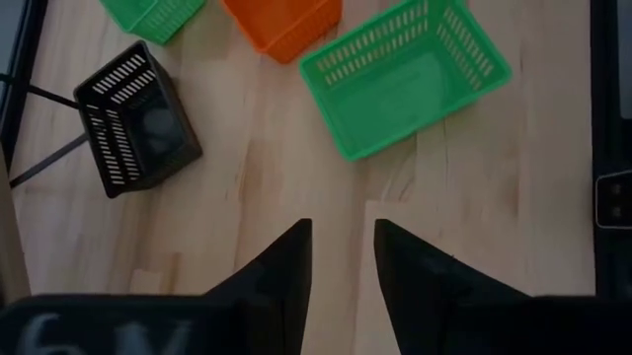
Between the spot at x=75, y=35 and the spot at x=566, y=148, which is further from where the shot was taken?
The spot at x=75, y=35.
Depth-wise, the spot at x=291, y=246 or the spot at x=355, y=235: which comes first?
The spot at x=291, y=246.
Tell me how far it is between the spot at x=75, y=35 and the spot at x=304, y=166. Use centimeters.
41.9 centimetres.
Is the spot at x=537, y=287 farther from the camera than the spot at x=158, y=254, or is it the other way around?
The spot at x=158, y=254.
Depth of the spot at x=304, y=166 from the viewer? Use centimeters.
35.1 centimetres.
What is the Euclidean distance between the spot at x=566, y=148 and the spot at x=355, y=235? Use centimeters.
21.1 centimetres.
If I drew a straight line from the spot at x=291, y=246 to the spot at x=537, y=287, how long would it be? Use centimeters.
29.4 centimetres.
